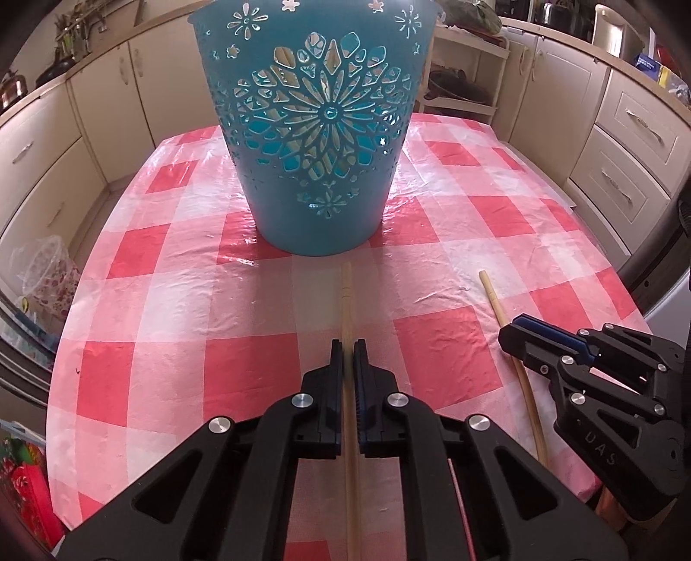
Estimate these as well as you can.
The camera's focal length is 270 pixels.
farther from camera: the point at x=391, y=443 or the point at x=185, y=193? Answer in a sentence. Checking the point at x=391, y=443 against the point at x=185, y=193, the farther from the camera turns out to be the point at x=185, y=193.
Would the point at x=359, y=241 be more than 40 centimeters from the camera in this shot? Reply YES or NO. NO
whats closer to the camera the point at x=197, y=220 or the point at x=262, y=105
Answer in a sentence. Of the point at x=197, y=220 and the point at x=262, y=105, the one in front from the camera's view is the point at x=262, y=105.
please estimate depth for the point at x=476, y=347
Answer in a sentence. Seen from the camera, the point at x=476, y=347 lies at a depth of 13.6 centimeters.
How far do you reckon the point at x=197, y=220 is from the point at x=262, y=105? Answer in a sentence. The point at x=197, y=220 and the point at x=262, y=105 are 13.3 centimeters apart.
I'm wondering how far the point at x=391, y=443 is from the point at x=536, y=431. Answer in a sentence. The 3D distance between the point at x=536, y=431 and the point at x=391, y=443 comes to 11.1 centimeters.
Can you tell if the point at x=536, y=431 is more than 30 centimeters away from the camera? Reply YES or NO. NO
